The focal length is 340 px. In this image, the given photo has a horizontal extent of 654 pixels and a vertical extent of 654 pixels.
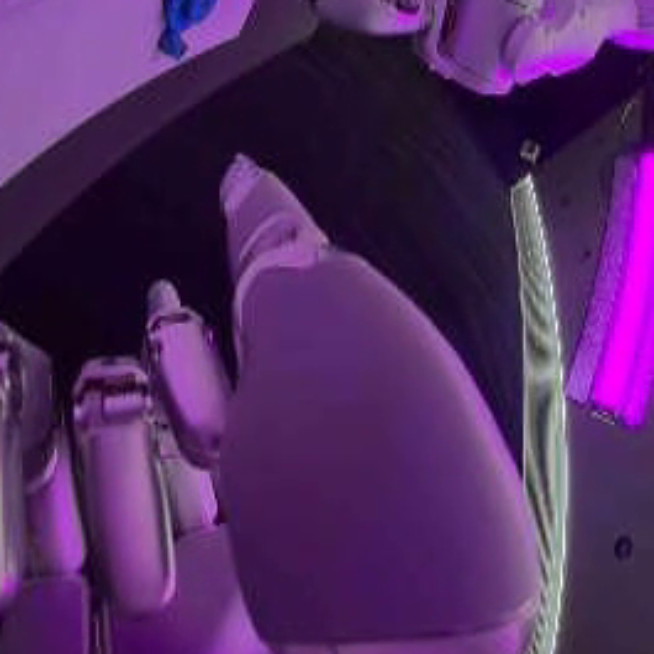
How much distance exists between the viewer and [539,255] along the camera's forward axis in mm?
2002

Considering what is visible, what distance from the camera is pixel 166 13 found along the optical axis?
0.196 m

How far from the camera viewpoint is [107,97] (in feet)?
0.690

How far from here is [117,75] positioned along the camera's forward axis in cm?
20.3

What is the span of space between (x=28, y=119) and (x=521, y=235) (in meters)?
2.674

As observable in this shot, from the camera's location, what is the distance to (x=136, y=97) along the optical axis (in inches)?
10.44

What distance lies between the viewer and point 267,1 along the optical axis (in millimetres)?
361

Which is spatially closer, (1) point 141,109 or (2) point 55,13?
(2) point 55,13

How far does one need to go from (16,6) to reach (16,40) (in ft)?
0.066

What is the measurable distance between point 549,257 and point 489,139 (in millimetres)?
1048

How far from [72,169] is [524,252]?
2.500 m

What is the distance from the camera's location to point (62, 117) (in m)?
0.173

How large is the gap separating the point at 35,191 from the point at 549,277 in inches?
91.50

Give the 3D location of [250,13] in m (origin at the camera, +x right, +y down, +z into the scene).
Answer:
(-0.085, -0.323, 0.347)

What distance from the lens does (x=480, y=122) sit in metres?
2.435

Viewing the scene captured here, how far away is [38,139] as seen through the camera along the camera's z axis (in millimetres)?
161

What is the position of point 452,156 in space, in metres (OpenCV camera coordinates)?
(0.783, -0.813, 1.877)

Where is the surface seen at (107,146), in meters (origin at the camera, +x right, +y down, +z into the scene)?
(-0.217, -0.149, 0.270)

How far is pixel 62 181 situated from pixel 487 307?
1.708 metres
